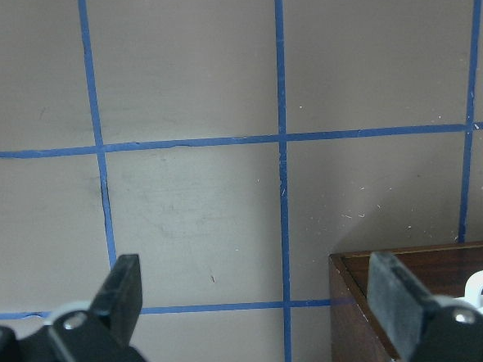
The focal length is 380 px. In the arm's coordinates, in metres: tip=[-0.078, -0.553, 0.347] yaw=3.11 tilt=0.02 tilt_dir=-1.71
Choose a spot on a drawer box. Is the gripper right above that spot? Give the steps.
Drawer box: at (442, 270)
Going straight down, the gripper lands at: (241, 146)
Offset right in the image ≈ 0.239 m
Offset up in the image ≈ -0.146 m
Image right, in the arm's axes = (cos(yaw), sin(yaw)) = (cos(3.11), sin(3.11)) = (-1.000, 0.032)
Image up, in the arm's axes = (-sin(yaw), cos(yaw)) = (-0.032, -1.000)
Move = offset right · image right + offset up · image up = 0.239 · (-1.000, 0.032) + (-0.146) · (-0.032, -1.000) = (-0.234, 0.154) m
Target = tip + move = (-0.078, -0.553) + (-0.234, 0.154) = (-0.312, -0.399) m
Length of the move = √((-0.234)² + 0.154²) = 0.280 m
Lined up (within 0.02 m)? 0.280 ≥ 0.02, so no
